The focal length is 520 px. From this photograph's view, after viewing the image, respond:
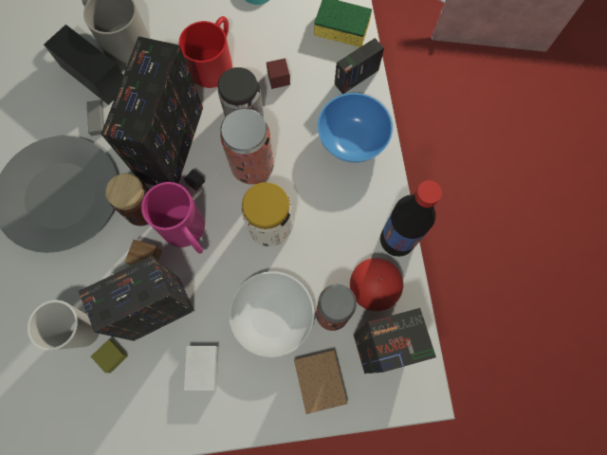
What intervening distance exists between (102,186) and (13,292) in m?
0.222

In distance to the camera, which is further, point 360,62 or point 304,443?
point 304,443

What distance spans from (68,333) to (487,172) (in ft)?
4.939

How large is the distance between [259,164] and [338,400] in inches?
15.00

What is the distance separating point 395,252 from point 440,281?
3.198 feet

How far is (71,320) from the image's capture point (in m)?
0.821

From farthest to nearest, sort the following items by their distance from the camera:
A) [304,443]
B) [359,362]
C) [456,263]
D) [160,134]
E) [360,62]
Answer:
[456,263] > [304,443] > [360,62] > [359,362] > [160,134]

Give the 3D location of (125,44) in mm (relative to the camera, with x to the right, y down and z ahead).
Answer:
(-311, -321, 913)

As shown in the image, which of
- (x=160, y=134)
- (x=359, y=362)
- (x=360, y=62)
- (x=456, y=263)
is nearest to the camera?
(x=160, y=134)

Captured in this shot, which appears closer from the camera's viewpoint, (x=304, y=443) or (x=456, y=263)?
(x=304, y=443)

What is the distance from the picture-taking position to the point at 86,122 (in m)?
0.933

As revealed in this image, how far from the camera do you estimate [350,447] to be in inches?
63.40

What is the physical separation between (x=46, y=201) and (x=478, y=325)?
135.5 cm

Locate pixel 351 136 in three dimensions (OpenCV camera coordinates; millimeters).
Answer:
(84, -161, 920)

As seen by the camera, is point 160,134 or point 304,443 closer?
point 160,134

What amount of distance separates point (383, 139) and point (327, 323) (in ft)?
1.115

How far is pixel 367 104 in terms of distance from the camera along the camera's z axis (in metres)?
0.904

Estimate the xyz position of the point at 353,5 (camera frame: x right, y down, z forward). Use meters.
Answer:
(0.091, -0.408, 0.956)

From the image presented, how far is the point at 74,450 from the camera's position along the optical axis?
2.566ft

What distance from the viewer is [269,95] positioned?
3.109 feet

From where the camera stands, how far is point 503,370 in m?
1.674

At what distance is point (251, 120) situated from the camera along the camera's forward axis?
2.562ft

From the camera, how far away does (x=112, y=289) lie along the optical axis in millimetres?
685
